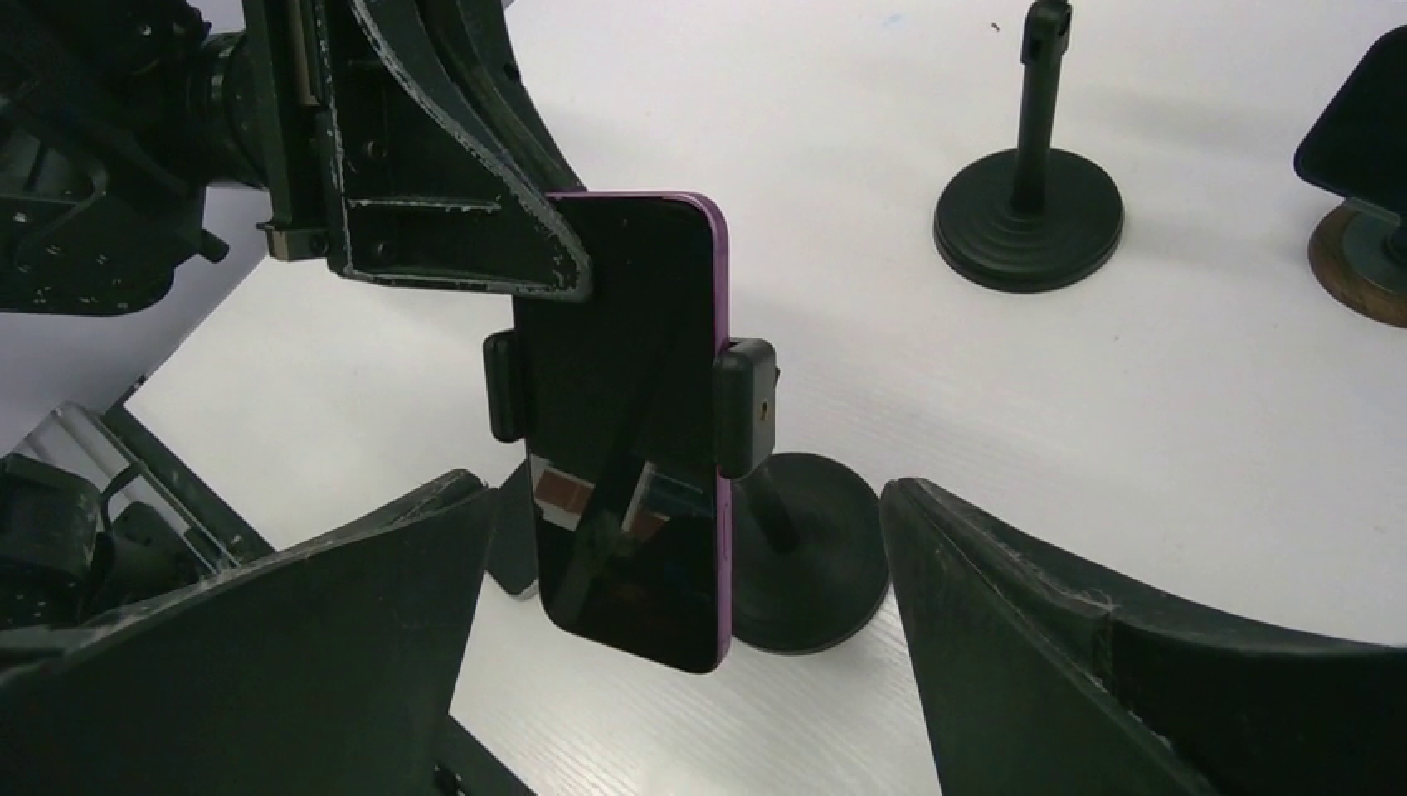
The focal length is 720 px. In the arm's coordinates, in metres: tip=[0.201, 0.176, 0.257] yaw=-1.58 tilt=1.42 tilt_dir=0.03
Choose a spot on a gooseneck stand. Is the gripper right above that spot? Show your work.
Gooseneck stand: pixel (808, 543)
Spot straight below the gripper: (843, 683)
Gap right in the picture ≈ -0.010 m
Gap up in the picture ≈ 0.070 m
Picture right, in the arm's axes = (cos(yaw), sin(yaw)) = (cos(-1.58), sin(-1.58)) = (-0.009, -1.000)
Picture up, in the arm's axes = (-sin(yaw), cos(yaw)) = (1.000, -0.009)
Move = gap right * picture right + gap up * picture up = -0.010 * (-0.009, -1.000) + 0.070 * (1.000, -0.009) = (0.070, 0.009) m
New position = tip + move = (0.201, 0.176) + (0.070, 0.009) = (0.271, 0.185) m
Length of the move = sqrt(0.070^2 + 0.009^2) = 0.071 m
Lined up (within 0.02 m)? 0.071 >= 0.02, so no
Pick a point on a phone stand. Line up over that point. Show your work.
Phone stand: pixel (1027, 216)
Spot straight below the gripper: (843, 683)
Gap right in the picture ≈ 0.146 m
Gap up in the picture ≈ 0.267 m
Picture right, in the arm's axes = (cos(yaw), sin(yaw)) = (cos(-1.58), sin(-1.58)) = (-0.009, -1.000)
Picture up, in the arm's axes = (-sin(yaw), cos(yaw)) = (1.000, -0.009)
Move = gap right * picture right + gap up * picture up = 0.146 * (-0.009, -1.000) + 0.267 * (1.000, -0.009) = (0.266, -0.148) m
New position = tip + move = (0.201, 0.176) + (0.266, -0.148) = (0.467, 0.028) m
Length of the move = sqrt(0.266^2 + (-0.148)^2) = 0.304 m
Lined up before the move (within 0.02 m)? 0.304 >= 0.02, so no
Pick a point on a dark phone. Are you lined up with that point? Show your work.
Dark phone: pixel (1351, 158)
Spot straight below the gripper: (843, 683)
Gap right in the picture ≈ 0.277 m
Gap up in the picture ≈ 0.216 m
Picture right, in the arm's axes = (cos(yaw), sin(yaw)) = (cos(-1.58), sin(-1.58)) = (-0.009, -1.000)
Picture up, in the arm's axes = (-sin(yaw), cos(yaw)) = (1.000, -0.009)
Move = gap right * picture right + gap up * picture up = 0.277 * (-0.009, -1.000) + 0.216 * (1.000, -0.009) = (0.214, -0.279) m
New position = tip + move = (0.201, 0.176) + (0.214, -0.279) = (0.415, -0.103) m
Length of the move = sqrt(0.214^2 + (-0.279)^2) = 0.352 m
Lined up (within 0.02 m)? 0.352 >= 0.02, so no
